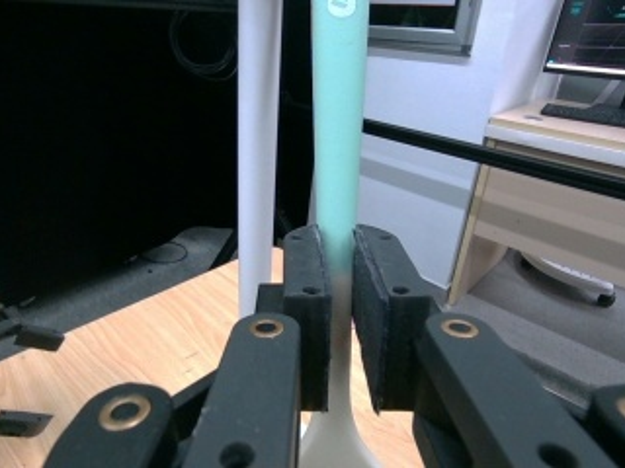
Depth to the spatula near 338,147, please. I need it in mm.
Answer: I'd estimate 92 mm.
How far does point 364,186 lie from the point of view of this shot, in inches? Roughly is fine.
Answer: About 68 in from the camera.
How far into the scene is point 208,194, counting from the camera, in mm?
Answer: Approximately 1855 mm.
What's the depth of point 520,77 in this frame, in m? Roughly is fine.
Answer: The camera is 1.40 m from point 520,77.
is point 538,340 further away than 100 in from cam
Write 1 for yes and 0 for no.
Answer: 0
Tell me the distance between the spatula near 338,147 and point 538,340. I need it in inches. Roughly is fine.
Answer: The distance is about 65 in.
